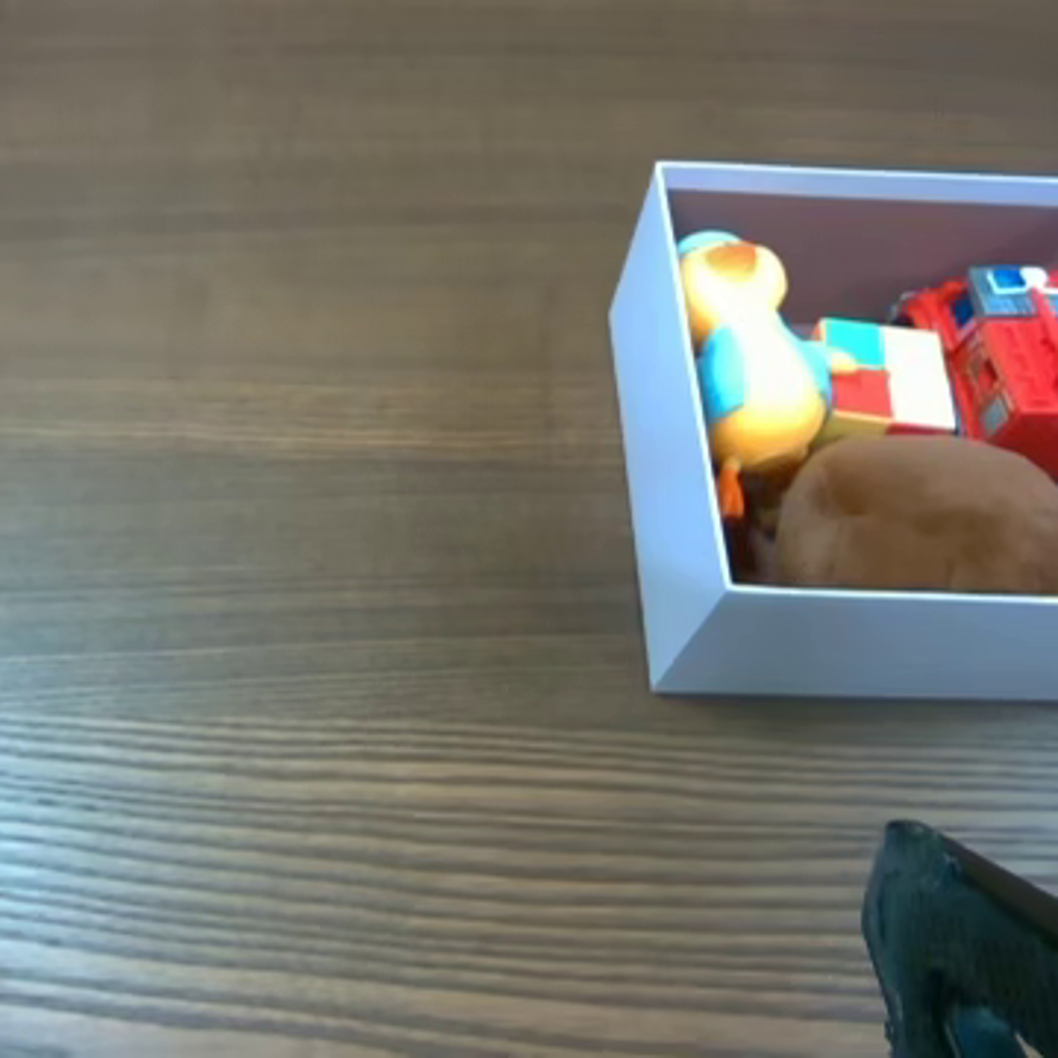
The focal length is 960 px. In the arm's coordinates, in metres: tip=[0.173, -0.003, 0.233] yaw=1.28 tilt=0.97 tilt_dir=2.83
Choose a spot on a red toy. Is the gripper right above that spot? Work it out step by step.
Red toy: pixel (1044, 407)
Where the gripper would land: (391, 1006)
Error right in the image ≈ 0.241 m
Error up in the image ≈ 0.198 m
Image right, in the arm's axes = (cos(yaw), sin(yaw)) = (cos(1.28), sin(1.28)) = (0.287, 0.958)
Image up, in the arm's axes = (-sin(yaw), cos(yaw)) = (-0.958, 0.287)
Move = error right · image right + error up · image up = 0.241 · (0.287, 0.958) + 0.198 · (-0.958, 0.287) = (-0.121, 0.288) m
Target = tip + move = (0.173, -0.003) + (-0.121, 0.288) = (0.052, 0.285) m
Distance to move = √((-0.121)² + 0.288²) = 0.312 m
Lined up (within 0.02 m)? 0.312 ≥ 0.02, so no
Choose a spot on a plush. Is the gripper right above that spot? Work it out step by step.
Plush: pixel (915, 512)
Where the gripper would land: (391, 1006)
Error right in the image ≈ 0.174 m
Error up in the image ≈ 0.147 m
Image right, in the arm's axes = (cos(yaw), sin(yaw)) = (cos(1.28), sin(1.28)) = (0.287, 0.958)
Image up, in the arm's axes = (-sin(yaw), cos(yaw)) = (-0.958, 0.287)
Move = error right · image right + error up · image up = 0.174 · (0.287, 0.958) + 0.147 · (-0.958, 0.287) = (-0.091, 0.209) m
Target = tip + move = (0.173, -0.003) + (-0.091, 0.209) = (0.082, 0.206) m
Distance to move = √((-0.091)² + 0.209²) = 0.228 m
Lined up (within 0.02 m)? 0.228 ≥ 0.02, so no
